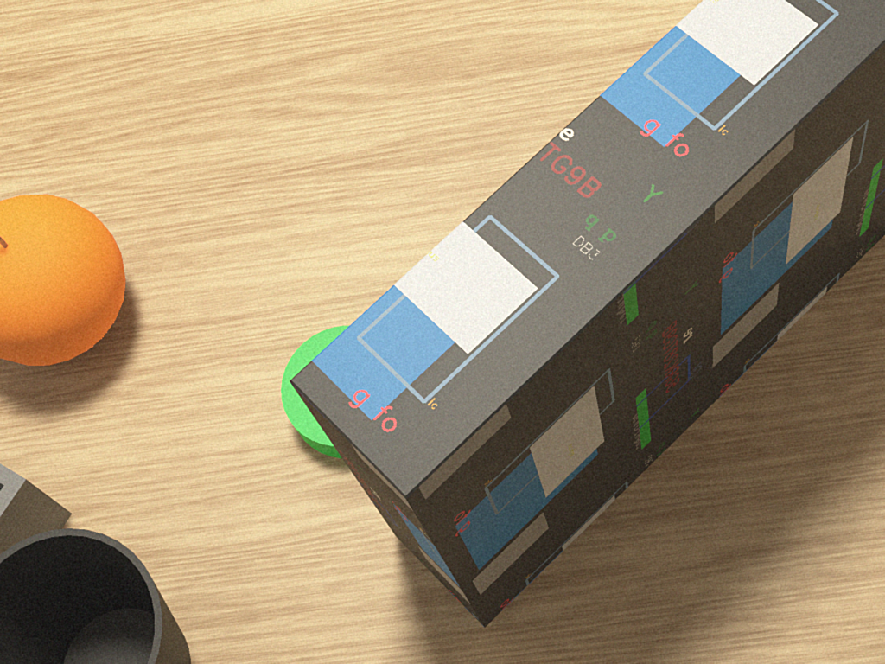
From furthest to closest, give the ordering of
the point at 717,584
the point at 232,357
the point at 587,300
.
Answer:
the point at 232,357
the point at 717,584
the point at 587,300

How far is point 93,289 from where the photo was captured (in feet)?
2.398

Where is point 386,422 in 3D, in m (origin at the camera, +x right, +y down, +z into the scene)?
(-0.019, 0.030, 0.523)

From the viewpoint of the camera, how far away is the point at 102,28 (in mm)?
856

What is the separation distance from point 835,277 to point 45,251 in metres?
0.366

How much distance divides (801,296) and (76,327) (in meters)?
0.335

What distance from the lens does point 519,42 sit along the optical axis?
2.661 ft

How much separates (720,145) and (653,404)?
0.142 m

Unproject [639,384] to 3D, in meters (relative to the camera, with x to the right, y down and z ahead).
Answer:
(0.077, 0.021, 0.614)

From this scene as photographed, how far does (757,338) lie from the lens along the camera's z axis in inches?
27.45

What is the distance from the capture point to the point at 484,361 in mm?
525

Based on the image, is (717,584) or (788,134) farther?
(717,584)

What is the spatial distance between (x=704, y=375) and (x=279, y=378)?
8.27 inches

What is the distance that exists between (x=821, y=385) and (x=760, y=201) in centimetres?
17.3

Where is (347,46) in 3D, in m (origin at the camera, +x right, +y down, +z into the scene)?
(-0.050, -0.152, 0.827)

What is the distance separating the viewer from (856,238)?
704 millimetres

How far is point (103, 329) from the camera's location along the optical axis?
750 mm

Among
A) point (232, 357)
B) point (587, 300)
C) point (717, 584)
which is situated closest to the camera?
point (587, 300)

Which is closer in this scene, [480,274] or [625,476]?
[480,274]

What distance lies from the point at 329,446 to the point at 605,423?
15.9 cm

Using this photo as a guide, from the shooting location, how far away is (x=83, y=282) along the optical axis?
0.727m

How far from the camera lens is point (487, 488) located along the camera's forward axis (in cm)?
56.6
